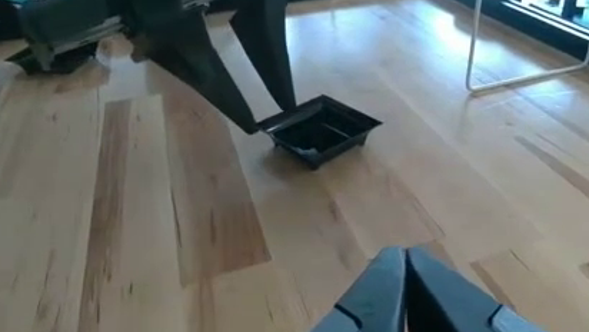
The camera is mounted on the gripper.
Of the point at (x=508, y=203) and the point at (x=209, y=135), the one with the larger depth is the point at (x=209, y=135).
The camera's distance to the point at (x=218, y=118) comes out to 370mm.
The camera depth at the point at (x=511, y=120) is 322mm.
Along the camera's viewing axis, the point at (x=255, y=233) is 253mm out.
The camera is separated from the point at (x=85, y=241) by 265mm.
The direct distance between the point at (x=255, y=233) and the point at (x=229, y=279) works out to 32mm.
